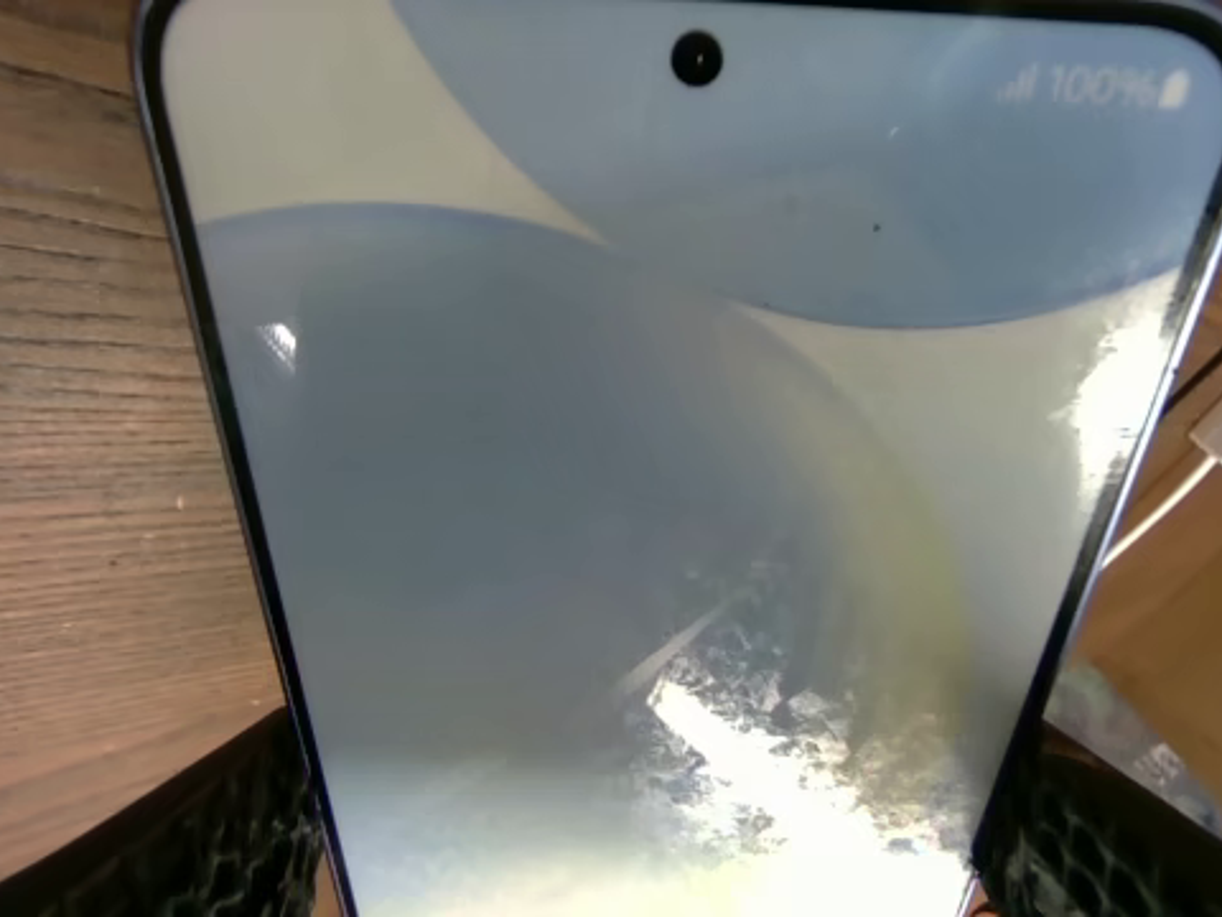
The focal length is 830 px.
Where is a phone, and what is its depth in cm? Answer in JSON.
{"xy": [696, 289], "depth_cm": 6.4}
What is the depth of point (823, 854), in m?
0.09
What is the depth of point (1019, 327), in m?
0.06
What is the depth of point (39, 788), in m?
0.20
